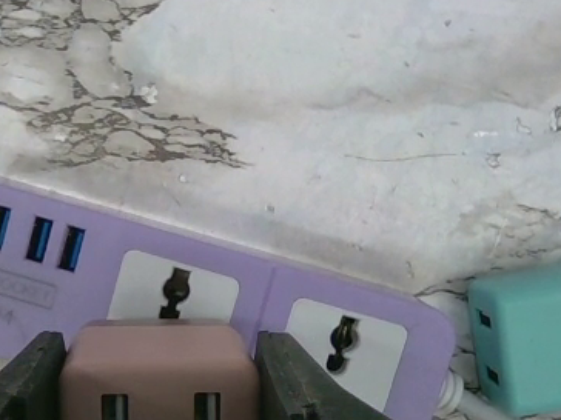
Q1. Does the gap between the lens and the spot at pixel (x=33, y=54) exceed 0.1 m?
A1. yep

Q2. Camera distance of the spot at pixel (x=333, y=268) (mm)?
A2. 220

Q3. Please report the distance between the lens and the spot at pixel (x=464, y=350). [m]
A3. 0.224

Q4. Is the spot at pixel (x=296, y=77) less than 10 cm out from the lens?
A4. nope

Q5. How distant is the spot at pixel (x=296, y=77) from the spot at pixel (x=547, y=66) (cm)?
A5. 8.0

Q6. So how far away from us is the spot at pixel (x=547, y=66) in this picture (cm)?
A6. 22.7

